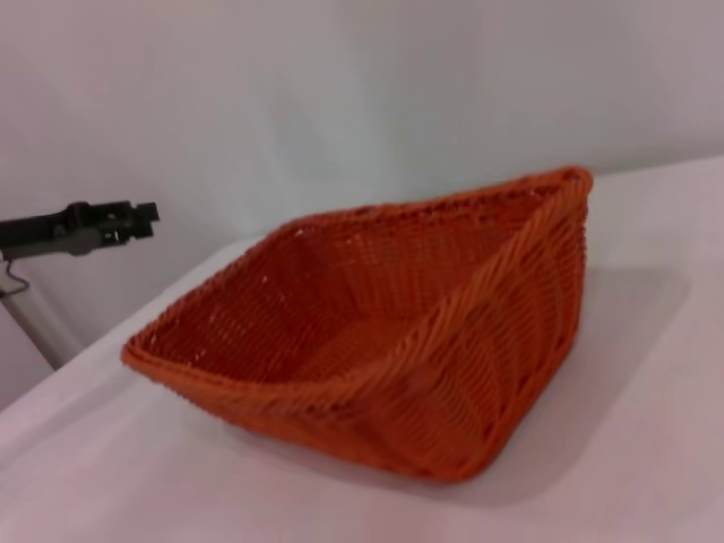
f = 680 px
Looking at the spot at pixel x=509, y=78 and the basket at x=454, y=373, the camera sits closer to the basket at x=454, y=373.
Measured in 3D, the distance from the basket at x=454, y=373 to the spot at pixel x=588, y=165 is thirty-eight centimetres.
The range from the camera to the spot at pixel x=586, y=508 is twenty-eight centimetres.
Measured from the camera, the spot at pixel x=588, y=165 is sixty centimetres away.
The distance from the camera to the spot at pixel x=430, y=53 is sixty-three centimetres.
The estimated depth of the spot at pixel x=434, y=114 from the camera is sixty-seven centimetres.
